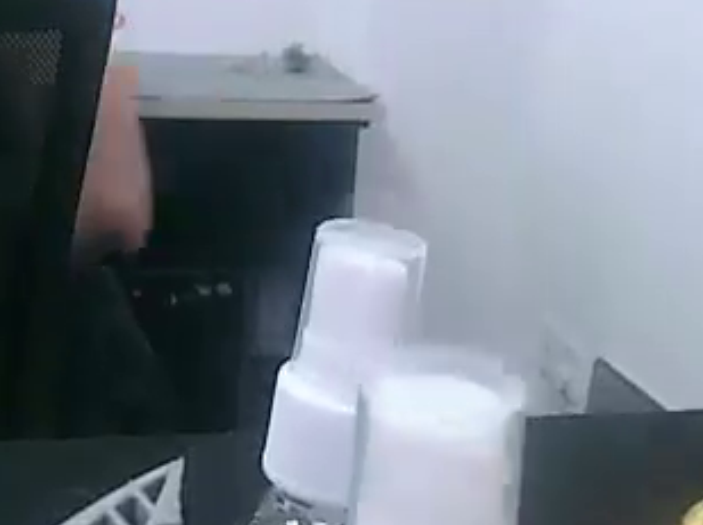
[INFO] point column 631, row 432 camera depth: 0.461 meters
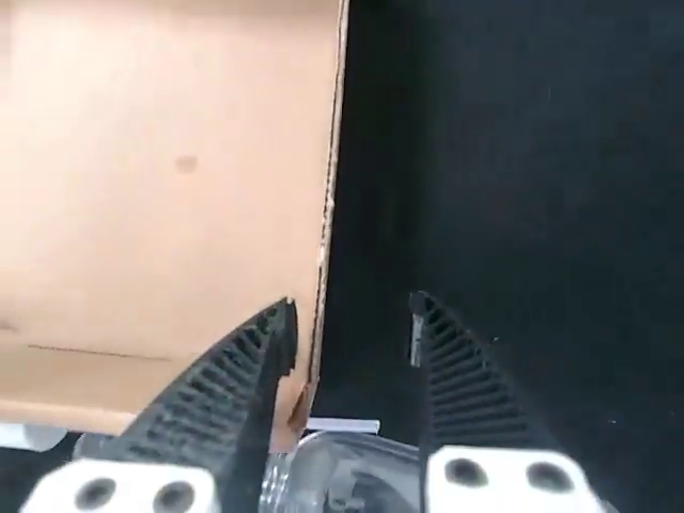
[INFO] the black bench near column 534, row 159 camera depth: 0.165 meters
